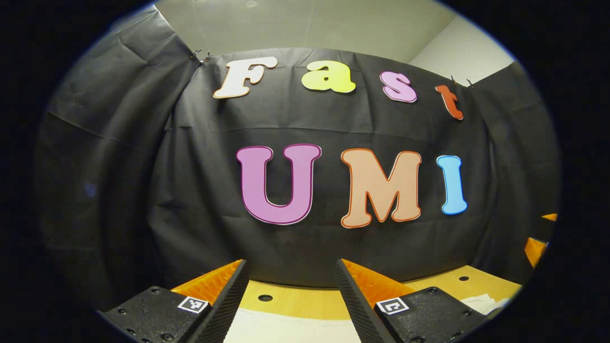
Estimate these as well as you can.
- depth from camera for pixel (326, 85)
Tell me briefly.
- 651 mm, roughly.
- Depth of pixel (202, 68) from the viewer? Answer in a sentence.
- It's 642 mm away.
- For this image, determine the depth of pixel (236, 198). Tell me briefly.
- Roughly 597 mm from the viewpoint.
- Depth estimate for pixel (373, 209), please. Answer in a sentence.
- It's 585 mm away.
